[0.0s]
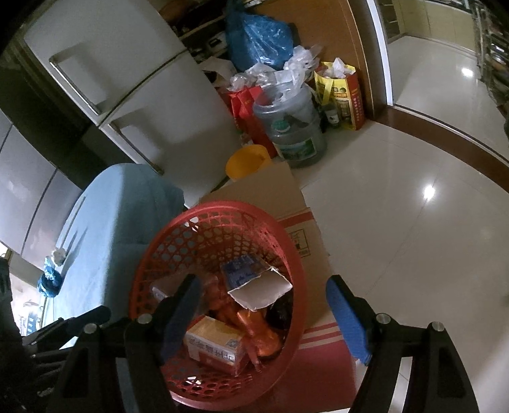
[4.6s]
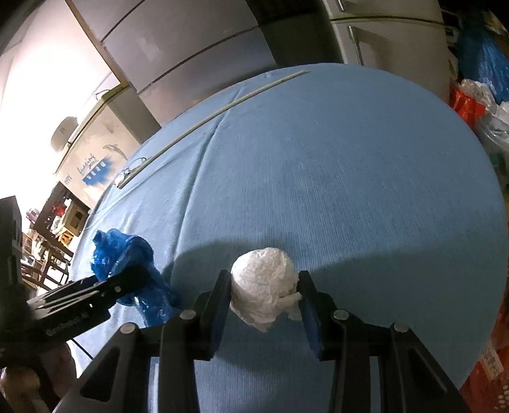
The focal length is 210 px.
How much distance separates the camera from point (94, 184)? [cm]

121.9 centimeters

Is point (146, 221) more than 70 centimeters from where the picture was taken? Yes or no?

no

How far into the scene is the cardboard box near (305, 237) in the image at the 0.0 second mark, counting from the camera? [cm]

32.7 centimeters

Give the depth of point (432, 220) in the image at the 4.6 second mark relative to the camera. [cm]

11.7 centimeters

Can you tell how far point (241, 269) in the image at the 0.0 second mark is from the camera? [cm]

25.0 centimeters

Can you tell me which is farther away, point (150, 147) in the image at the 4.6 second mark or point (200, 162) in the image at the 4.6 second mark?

point (150, 147) in the image at the 4.6 second mark

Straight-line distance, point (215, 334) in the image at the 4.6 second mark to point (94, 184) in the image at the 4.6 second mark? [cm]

167.6 centimeters

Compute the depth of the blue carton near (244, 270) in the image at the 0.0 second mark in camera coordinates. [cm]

24.6 centimeters

